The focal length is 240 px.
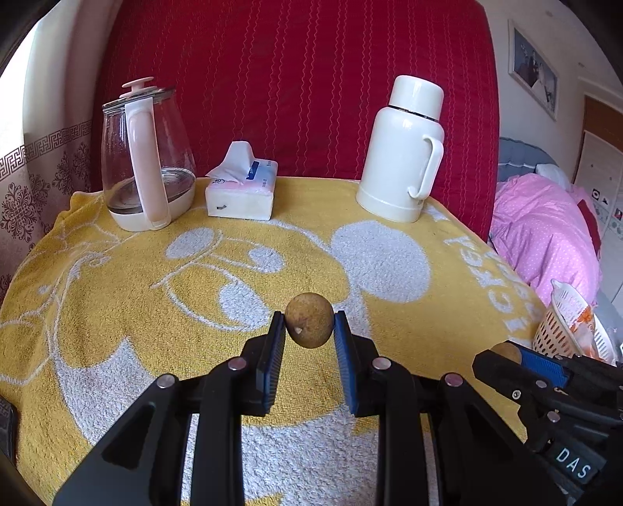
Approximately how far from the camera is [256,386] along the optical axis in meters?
0.072

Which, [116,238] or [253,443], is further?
[116,238]

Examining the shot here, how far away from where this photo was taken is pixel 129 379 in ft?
0.411

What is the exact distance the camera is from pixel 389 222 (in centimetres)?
36.6

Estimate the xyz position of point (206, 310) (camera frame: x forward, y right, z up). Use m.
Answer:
(0.194, -0.090, -0.047)

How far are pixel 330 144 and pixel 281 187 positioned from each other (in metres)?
0.397

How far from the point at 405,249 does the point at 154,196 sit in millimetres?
315

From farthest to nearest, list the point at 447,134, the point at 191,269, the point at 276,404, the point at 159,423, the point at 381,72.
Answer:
the point at 447,134 → the point at 381,72 → the point at 191,269 → the point at 276,404 → the point at 159,423

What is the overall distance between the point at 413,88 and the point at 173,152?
0.358 meters

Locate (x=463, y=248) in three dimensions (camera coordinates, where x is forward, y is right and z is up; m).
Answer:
(0.342, 0.260, 0.014)

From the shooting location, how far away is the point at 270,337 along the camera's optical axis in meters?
0.096

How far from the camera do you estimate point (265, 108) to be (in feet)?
2.020

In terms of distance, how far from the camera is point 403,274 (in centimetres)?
26.8

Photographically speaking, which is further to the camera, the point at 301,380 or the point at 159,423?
the point at 301,380

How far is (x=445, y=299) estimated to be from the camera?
242mm

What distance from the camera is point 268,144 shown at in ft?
2.179

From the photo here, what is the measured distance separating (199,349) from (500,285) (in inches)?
15.19
